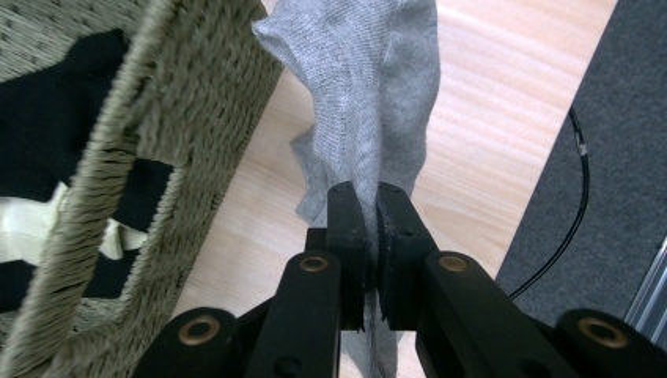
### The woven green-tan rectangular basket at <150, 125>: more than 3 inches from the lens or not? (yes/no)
Yes.

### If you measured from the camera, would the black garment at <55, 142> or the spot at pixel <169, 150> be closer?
That's the spot at pixel <169, 150>.

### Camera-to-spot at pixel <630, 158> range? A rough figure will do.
Roughly 33 inches from the viewpoint.

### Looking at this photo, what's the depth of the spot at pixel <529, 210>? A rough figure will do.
Close to 34 inches.

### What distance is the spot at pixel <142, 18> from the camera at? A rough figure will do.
9 inches.

